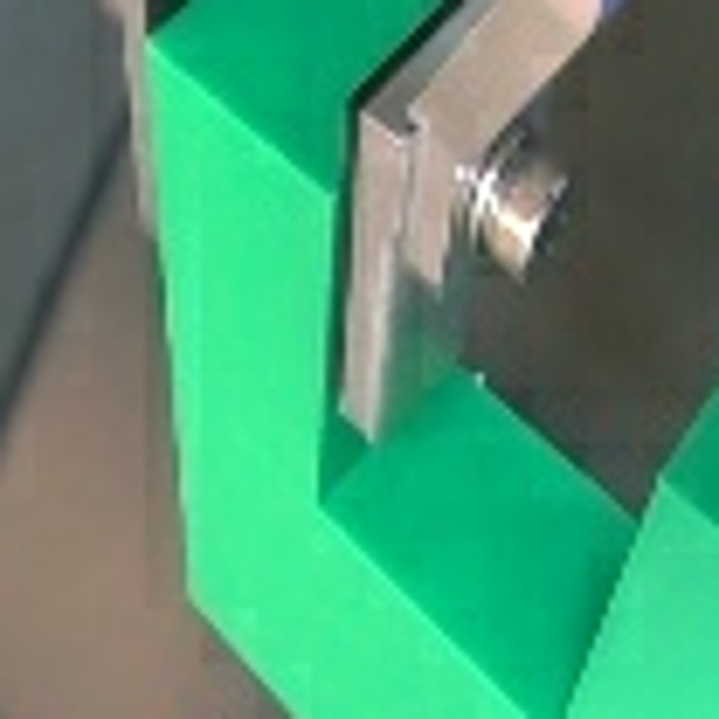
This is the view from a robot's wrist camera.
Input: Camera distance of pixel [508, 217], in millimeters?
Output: Depth: 115 mm.
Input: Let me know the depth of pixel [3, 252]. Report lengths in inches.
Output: That's 19 in.
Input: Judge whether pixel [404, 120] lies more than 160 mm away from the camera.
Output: no
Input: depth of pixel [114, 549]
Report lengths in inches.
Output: About 19 in from the camera.
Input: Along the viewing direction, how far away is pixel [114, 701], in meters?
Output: I'd say 0.49 m.
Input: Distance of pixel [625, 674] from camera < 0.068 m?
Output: no
